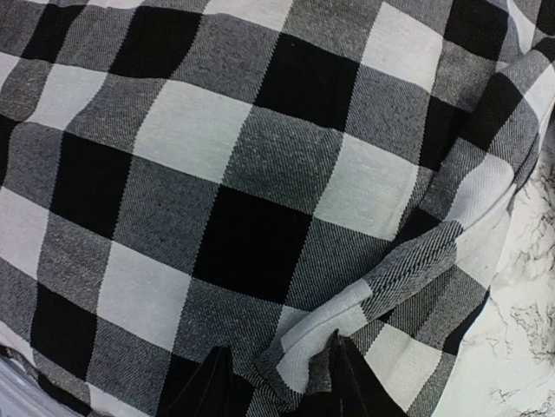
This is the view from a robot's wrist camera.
I want to know how far the surface at (367, 391) is from the camera.
6.2 centimeters.
So how far away from us is the surface at (107, 124) in this picture?
12.0 centimeters.
In the actual world, the surface at (298, 202) is how far from the surface at (221, 67)?
6.7 centimeters.
